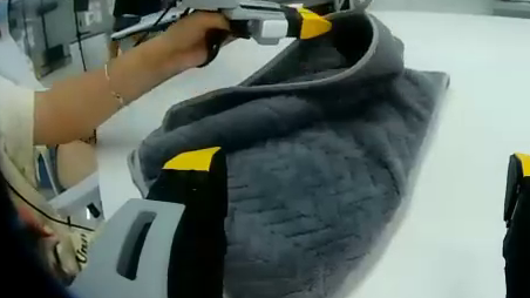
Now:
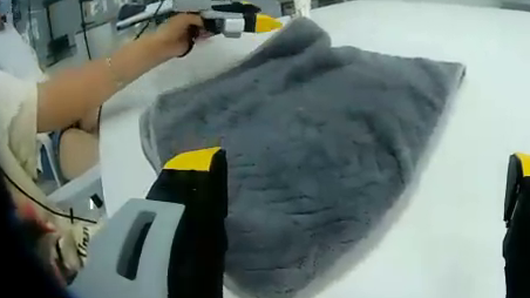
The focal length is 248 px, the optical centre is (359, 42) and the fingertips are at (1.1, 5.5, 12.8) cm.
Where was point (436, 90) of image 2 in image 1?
[423, 101]
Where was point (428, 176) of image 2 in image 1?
[422, 187]
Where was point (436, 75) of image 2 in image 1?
[422, 85]
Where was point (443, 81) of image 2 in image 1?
[429, 91]
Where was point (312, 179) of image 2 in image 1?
[307, 197]
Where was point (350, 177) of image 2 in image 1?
[345, 193]
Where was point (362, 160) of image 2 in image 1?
[355, 175]
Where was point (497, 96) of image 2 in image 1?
[485, 104]
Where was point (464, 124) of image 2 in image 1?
[454, 133]
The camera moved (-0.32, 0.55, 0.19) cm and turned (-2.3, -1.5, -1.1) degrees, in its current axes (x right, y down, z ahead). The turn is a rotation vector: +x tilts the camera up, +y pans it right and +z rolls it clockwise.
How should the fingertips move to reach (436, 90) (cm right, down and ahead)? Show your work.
Match in image 1: (423, 101)
Lens distortion: small
Corrected for the turn = (423, 101) rotated by (2.3, 1.5, 1.1) degrees = (428, 92)
Shift in x = 428 - 436 = -8 px, too small to triangulate
Estimated depth ≈ 29.5 cm
Right of the camera ≈ 9.7 cm
Down from the camera ≈ 6.0 cm
Offset = (right, down, depth) - fingertips = (9.7, 6.0, 29.5) - (1.1, 5.5, 12.8) = (8.6, 0.5, 16.7) cm
Would closing now pinch that exact spot? no
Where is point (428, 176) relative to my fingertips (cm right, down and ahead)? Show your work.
Match in image 1: (422, 187)
Lens distortion: too large to triangulate
Estimated depth ≈ 16.8 cm
Right of the camera ≈ 5.4 cm
Down from the camera ≈ 10.5 cm
Offset = (right, down, depth) - fingertips = (5.4, 10.5, 16.8) - (1.1, 5.5, 12.8) = (4.3, 5.0, 4.0) cm
Would closing now pinch that exact spot? no
